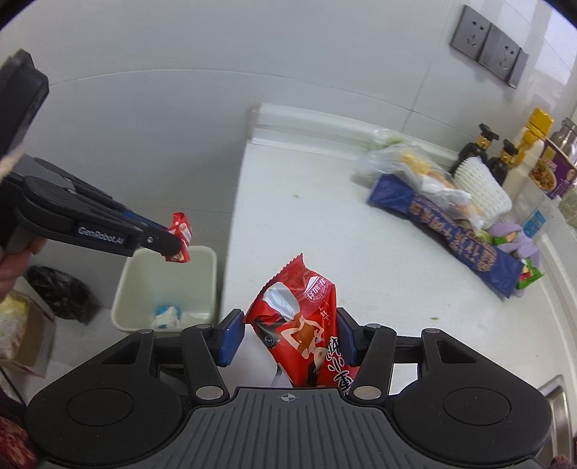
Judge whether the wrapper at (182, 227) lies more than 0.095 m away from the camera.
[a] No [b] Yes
b

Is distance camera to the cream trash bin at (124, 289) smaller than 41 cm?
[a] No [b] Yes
a

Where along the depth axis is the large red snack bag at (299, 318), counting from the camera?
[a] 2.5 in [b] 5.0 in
b

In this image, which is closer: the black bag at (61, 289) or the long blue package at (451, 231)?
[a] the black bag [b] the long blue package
b

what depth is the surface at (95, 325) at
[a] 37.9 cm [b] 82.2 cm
b

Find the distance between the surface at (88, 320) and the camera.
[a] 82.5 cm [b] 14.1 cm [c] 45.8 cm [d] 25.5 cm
a

